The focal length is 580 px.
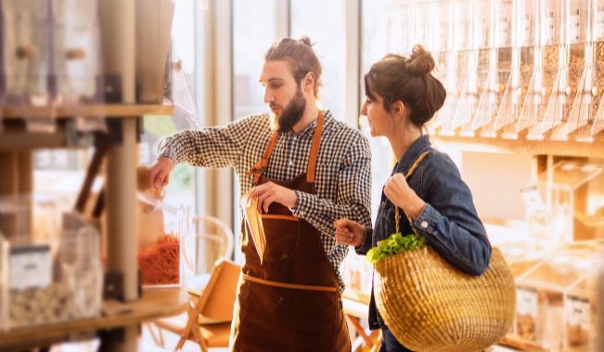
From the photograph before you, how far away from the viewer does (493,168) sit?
289 centimetres

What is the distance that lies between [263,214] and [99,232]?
1.04m

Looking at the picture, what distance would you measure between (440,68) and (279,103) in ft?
2.98

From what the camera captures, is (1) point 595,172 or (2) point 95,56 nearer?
(2) point 95,56

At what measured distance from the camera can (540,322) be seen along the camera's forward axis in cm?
176

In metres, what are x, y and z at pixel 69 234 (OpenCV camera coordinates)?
(-0.44, 0.11, 1.09)

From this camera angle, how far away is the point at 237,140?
2.40 meters

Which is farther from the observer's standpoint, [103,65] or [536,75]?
[536,75]

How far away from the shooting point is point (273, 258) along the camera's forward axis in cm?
214

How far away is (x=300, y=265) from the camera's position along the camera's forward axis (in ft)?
6.98

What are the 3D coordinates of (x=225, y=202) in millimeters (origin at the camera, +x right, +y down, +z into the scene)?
(-613, 216, 4670)

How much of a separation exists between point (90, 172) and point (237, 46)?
3628mm

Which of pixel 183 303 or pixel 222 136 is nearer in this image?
pixel 183 303

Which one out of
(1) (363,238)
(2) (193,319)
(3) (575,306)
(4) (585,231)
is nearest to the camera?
(3) (575,306)

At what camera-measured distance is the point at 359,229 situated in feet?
6.38

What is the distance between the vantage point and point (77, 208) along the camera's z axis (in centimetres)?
113

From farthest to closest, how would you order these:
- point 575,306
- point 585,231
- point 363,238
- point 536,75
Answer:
1. point 536,75
2. point 363,238
3. point 585,231
4. point 575,306

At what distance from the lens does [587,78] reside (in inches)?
86.8

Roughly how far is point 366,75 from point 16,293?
4.15ft

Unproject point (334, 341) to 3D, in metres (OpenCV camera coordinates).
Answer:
(0.12, 0.62, 2.17)

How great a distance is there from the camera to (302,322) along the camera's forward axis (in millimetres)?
2136

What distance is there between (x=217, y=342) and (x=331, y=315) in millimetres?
1038

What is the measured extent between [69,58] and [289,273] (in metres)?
1.27
